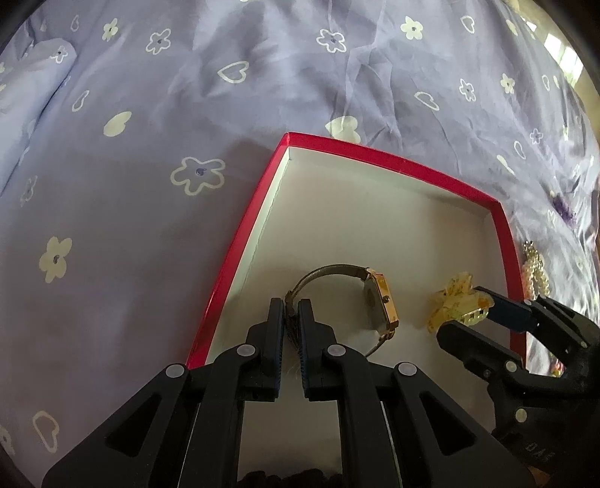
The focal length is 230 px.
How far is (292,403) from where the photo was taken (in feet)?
0.34

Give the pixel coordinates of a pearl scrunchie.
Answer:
(536, 270)

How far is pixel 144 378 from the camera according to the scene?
0.10 m

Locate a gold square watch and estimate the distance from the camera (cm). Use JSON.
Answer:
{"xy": [381, 304], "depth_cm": 11.3}

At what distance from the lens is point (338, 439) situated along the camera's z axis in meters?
0.09

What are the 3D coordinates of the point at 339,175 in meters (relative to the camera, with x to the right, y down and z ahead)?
(0.039, -0.057, 0.174)

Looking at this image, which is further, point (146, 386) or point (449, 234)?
point (449, 234)

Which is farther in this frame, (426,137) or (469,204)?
(426,137)

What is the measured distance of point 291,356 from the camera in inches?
4.54

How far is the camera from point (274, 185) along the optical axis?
0.523 feet

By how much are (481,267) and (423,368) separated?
0.10 meters

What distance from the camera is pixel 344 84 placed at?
215 millimetres

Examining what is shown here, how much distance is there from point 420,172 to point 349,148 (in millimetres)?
63

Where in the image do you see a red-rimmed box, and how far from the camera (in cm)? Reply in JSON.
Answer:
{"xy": [237, 254], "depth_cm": 12.2}

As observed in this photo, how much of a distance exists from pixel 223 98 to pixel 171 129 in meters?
0.06

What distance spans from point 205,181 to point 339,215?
0.10 meters

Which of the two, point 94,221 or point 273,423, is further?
point 94,221

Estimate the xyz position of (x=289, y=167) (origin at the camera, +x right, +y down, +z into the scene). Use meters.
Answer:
(0.000, -0.062, 0.173)

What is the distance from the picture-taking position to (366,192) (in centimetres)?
16.8

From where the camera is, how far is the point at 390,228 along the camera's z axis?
0.16 m
